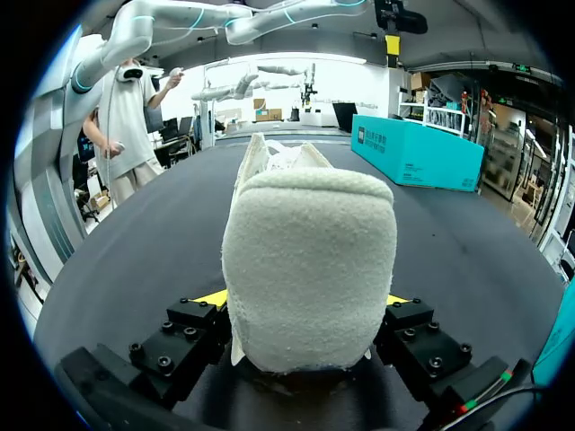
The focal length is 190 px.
<question>Need depth of the spot at <178, 169> from the camera. (Unit: centimetres)</question>
<answer>50.1</answer>
<question>The spot at <419, 104> nearer to the lens than the spot at <415, 190>?</question>
<answer>no</answer>
<question>How far is the spot at <278, 127> away from the spot at <254, 312> (centimetres)?</question>
<answer>175.1</answer>
